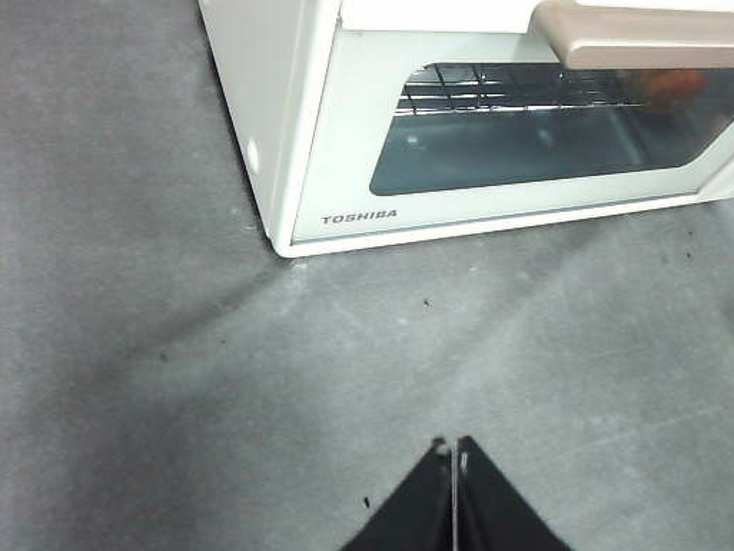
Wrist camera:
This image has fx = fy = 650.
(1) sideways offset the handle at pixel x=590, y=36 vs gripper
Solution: Right by 4.7 cm
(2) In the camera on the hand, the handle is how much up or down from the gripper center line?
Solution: Up by 7.8 cm
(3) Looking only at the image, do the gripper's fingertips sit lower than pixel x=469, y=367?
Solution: Yes
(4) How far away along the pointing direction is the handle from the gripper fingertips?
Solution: 14.7 cm
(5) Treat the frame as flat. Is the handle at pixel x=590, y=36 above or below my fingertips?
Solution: Above
